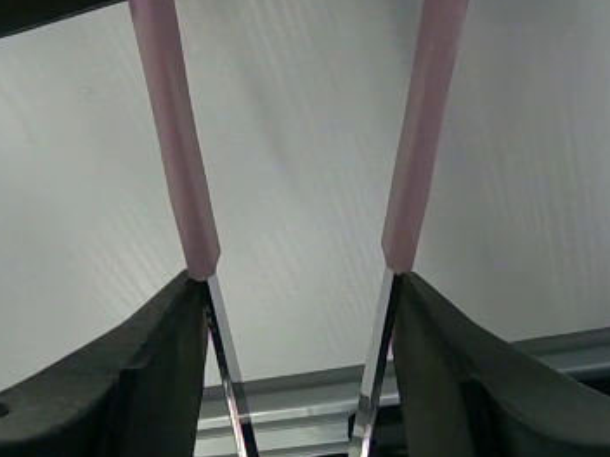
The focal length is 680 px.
what depth is the point at (274, 160) at
Give it in m. 0.234 meters
Tell me the distance from the viewpoint to the point at (137, 296). Give it in m. 0.292 meters
distance camera the point at (607, 208)
Give it in m. 0.242 meters
I'd like the distance from the camera to the point at (609, 303). Give it in m. 0.279 meters
